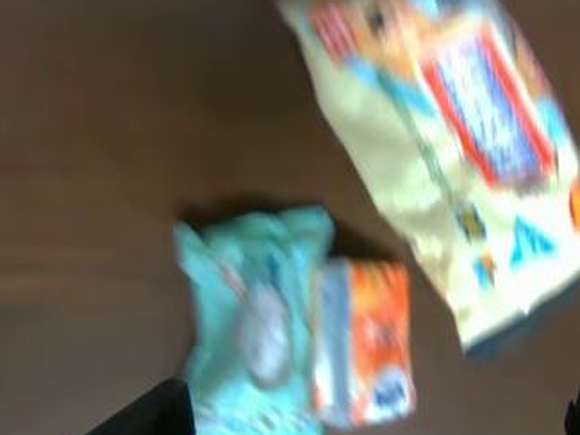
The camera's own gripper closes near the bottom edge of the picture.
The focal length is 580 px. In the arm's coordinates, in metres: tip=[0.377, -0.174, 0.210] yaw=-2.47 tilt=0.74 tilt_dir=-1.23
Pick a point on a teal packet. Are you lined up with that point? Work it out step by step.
Teal packet: pixel (252, 261)
Where the gripper would land if it went straight down: (264, 372)
Gap right in the picture ≈ -0.008 m
Gap up in the picture ≈ 0.050 m
Picture right, in the arm's axes = (cos(yaw), sin(yaw)) = (cos(-2.47), sin(-2.47)) = (-0.783, -0.622)
Picture up, in the arm's axes = (-sin(yaw), cos(yaw)) = (0.622, -0.783)
Move = gap right × picture right + gap up × picture up = -0.008 × (-0.783, -0.622) + 0.050 × (0.622, -0.783) = (0.037, -0.034) m
Target = tip + move = (0.377, -0.174) + (0.037, -0.034) = (0.414, -0.208) m
Length of the move = √(0.037² + (-0.034)²) = 0.050 m
Lined up (within 0.02 m)? 0.050 ≥ 0.02, so no
